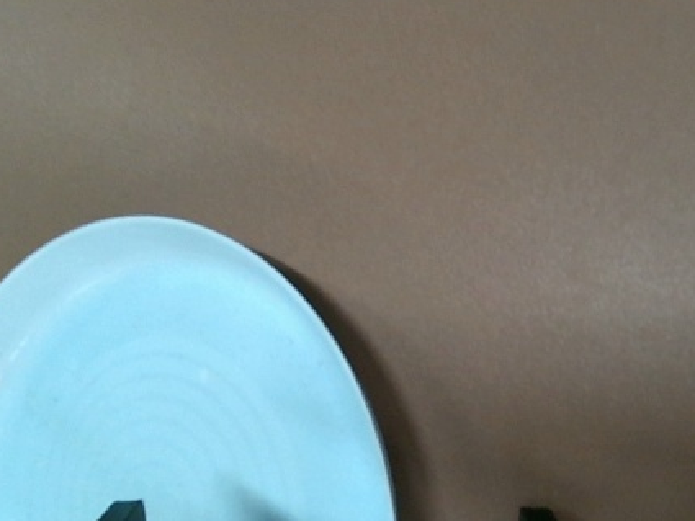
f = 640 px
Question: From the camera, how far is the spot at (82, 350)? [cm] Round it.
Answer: 22 cm.

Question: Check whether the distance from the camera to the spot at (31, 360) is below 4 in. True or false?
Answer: False.

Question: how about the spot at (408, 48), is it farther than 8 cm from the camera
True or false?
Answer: True.

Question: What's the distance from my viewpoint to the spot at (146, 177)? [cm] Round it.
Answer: 22 cm.

